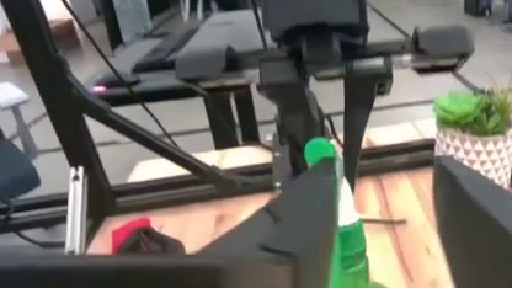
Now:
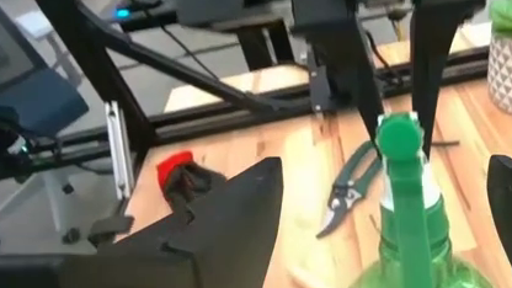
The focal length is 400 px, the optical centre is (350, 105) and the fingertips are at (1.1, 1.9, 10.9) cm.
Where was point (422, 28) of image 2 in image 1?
[350, 91]
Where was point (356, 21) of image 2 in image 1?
[306, 87]
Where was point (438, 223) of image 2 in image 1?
[354, 239]
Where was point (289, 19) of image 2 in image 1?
[256, 81]
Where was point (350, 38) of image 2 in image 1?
[299, 97]
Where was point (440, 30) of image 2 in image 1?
[362, 92]
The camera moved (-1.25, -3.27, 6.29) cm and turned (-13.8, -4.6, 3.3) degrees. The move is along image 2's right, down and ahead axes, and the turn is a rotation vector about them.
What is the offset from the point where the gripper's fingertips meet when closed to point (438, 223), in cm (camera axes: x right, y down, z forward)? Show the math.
Match in image 1: (354, 239)
Lens distortion: small
Corrected for the turn = (354, 239) rotated by (13.8, 4.6, -3.3) degrees = (390, 137)
Disparity in y = 137 - 223 = -86 px
Pixels from centre = 137 - 105 = 32 px
Depth = (focal length * move down - pixels from centre * move ahead) / disparity = (400 * (-3.27) - 32 * 6.29) / (-86) = (-1308 - 201.28) / (-86) = -1509.28 / (-86) = 17.5 cm
Right of the camera = (x - centre x) * depth / focal length = (438 - 350) * 17.5 / 400 = 3.9 cm
Down from the camera = (y - centre y) * depth / focal length = (223 - 105) * 17.5 / 400 = 5.2 cm
From the fingertips = (right, down, depth) - fingertips = (3.9, 5.2, 17.5) - (1.1, 1.9, 10.9) = (2.8, 3.3, 6.6) cm
Between the fingers? no
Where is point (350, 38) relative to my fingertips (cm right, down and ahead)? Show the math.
Match in image 1: (299, 97)
Lens distortion: small
Corrected for the turn = (299, 97) rotated by (13.8, 4.6, -3.3) degrees = (327, 1)
Disparity in y = 1 - 38 = -37 px
Pixels from centre = 1 - 105 = -104 px
Depth = (focal length * move down - pixels from centre * move ahead) / disparity = (400 * (-3.27) - (-104) * 6.29) / (-37) = (-1308 - (-654.16)) / (-37) = -653.84 / (-37) = 17.7 cm
Right of the camera = (x - centre x) * depth / focal length = (350 - 350) * 17.7 / 400 = 0.0 cm
Down from the camera = (y - centre y) * depth / focal length = (38 - 105) * 17.7 / 400 = -3.0 cm
From the fingertips = (right, down, depth) - fingertips = (0.0, -3.0, 17.7) - (1.1, 1.9, 10.9) = (-1.1, -4.9, 6.8) cm
Between the fingers? no
